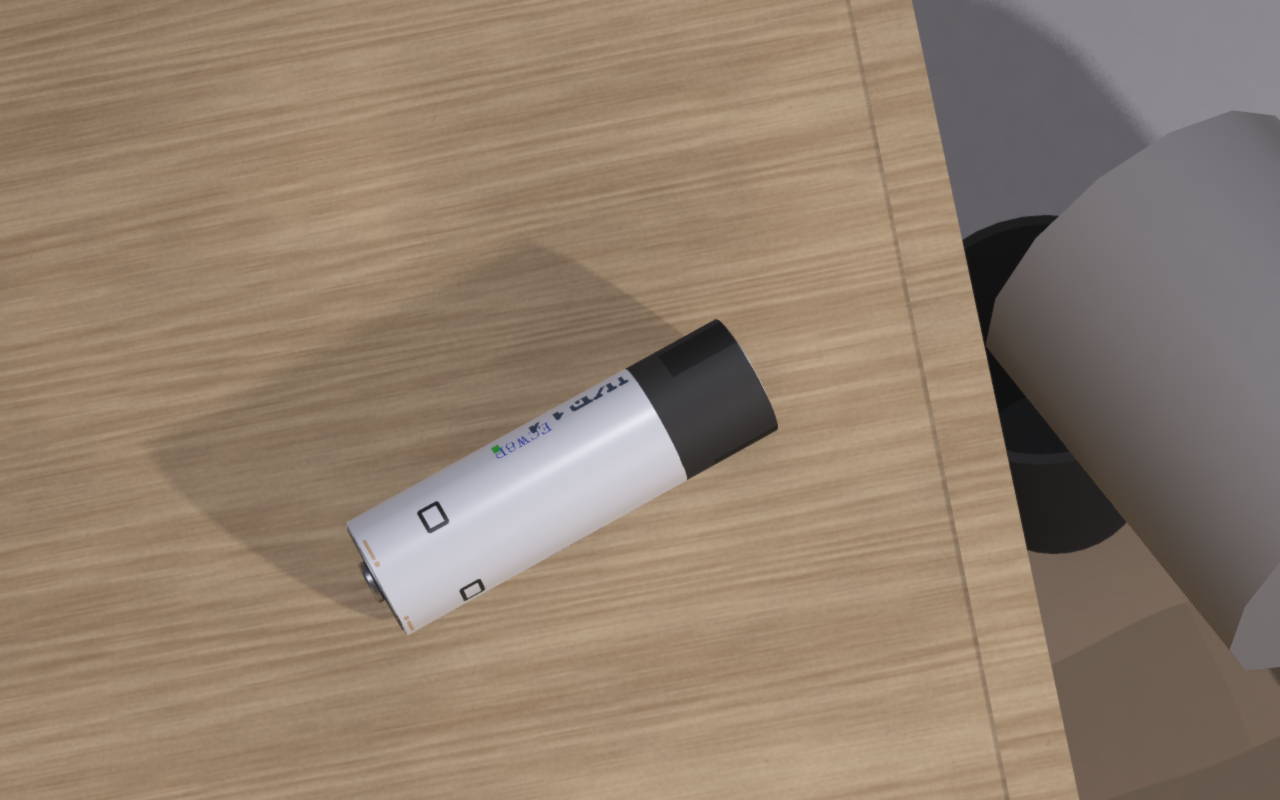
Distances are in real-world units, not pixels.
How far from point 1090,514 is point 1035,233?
82 mm

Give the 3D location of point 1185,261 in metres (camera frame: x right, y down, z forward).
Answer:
(0.108, -0.027, 0.725)

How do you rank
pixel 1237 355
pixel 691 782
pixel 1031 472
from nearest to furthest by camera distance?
pixel 691 782 → pixel 1237 355 → pixel 1031 472

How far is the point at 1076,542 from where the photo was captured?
105.7 centimetres

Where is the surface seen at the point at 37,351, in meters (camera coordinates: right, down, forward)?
(-0.105, -0.008, 0.636)

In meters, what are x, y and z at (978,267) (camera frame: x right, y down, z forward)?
(0.095, -0.037, 1.026)

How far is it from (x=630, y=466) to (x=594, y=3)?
0.102 meters

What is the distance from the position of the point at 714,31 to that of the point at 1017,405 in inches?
17.92

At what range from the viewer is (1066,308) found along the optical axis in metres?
0.737

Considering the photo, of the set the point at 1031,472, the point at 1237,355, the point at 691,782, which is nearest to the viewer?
the point at 691,782

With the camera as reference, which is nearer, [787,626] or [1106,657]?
[787,626]

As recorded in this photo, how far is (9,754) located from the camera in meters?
0.602

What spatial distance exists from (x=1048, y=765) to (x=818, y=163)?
11.7 centimetres

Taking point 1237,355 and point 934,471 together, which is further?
point 1237,355

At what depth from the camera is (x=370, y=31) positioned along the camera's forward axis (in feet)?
2.149

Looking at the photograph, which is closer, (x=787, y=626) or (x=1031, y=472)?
(x=787, y=626)

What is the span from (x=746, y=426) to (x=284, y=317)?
8.9 centimetres

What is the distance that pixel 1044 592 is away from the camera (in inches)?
41.77

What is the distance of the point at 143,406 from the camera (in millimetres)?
628

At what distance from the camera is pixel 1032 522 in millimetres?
1038

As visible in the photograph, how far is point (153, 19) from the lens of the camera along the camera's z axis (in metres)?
0.663

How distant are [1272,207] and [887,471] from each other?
16.2cm

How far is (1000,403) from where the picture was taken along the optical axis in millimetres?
1081
